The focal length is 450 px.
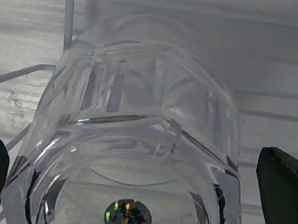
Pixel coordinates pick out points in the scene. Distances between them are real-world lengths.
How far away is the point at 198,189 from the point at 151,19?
11.4 centimetres

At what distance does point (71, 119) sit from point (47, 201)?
0.076 ft

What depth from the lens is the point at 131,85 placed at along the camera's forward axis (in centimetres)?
13.0

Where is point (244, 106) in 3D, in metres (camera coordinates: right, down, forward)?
(0.048, -0.003, 0.224)

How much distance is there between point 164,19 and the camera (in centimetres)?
20.9

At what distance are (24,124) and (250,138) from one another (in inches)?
4.66

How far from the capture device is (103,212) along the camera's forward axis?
0.12m

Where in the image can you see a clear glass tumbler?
(128, 110)

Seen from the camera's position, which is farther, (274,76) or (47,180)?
(274,76)

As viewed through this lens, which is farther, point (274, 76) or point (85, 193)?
point (274, 76)

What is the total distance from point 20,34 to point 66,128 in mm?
119

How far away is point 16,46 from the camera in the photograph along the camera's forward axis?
8.64 inches

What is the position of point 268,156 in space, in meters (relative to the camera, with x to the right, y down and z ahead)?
(0.037, 0.014, 0.139)

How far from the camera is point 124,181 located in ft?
0.38

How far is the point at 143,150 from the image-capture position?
11.1 cm

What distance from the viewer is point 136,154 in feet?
0.37

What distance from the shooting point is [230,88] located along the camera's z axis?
22.1cm
